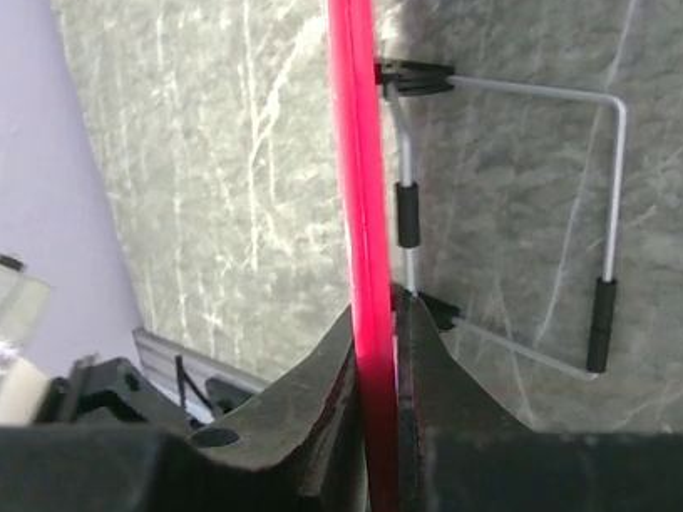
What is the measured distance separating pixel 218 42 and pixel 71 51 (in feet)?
1.04

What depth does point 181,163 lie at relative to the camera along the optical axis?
2.100 feet

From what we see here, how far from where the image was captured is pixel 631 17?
0.27m

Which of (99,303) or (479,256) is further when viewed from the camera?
(99,303)

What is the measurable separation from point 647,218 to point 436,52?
0.15 meters

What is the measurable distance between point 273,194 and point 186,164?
0.14 meters

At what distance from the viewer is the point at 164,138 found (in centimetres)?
64.8

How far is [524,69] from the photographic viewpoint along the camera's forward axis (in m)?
0.32

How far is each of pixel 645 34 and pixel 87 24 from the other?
23.61 inches

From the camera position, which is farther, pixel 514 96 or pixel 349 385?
pixel 514 96

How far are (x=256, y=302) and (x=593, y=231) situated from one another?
1.191ft

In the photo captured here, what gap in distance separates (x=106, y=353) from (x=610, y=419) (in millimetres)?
686

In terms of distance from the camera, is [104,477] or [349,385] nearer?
[104,477]

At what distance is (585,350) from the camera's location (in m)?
0.35

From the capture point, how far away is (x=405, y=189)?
0.40m

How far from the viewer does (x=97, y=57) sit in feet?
2.32

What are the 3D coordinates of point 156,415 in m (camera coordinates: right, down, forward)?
(-0.066, 0.058, 0.249)

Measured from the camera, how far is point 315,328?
554 millimetres

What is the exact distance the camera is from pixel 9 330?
0.19m

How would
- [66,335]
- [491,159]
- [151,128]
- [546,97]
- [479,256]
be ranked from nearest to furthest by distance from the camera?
[546,97]
[491,159]
[479,256]
[151,128]
[66,335]

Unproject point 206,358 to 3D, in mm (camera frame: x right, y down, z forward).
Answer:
(-146, 112, 745)

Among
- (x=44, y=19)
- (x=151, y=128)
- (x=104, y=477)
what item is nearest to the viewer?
(x=104, y=477)

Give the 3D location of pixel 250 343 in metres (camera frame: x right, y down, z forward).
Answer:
(-0.087, 0.085, 0.654)
